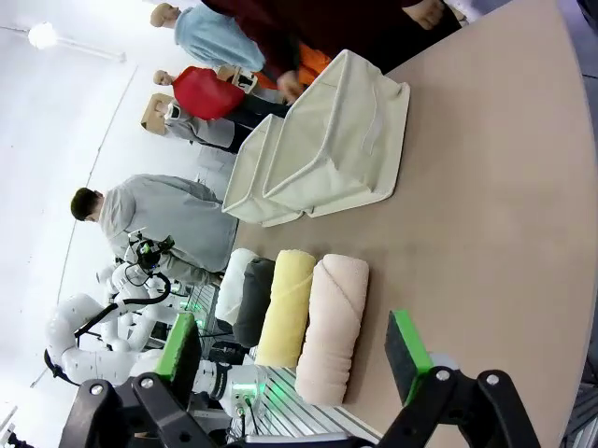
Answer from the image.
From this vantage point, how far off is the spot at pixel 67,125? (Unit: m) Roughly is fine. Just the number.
3.91
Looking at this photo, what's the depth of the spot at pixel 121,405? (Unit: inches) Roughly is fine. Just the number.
3
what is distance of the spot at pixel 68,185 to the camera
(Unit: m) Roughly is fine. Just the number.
3.90
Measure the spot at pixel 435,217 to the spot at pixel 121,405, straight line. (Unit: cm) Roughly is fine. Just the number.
40
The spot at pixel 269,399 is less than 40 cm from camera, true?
no
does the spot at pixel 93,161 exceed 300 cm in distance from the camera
yes
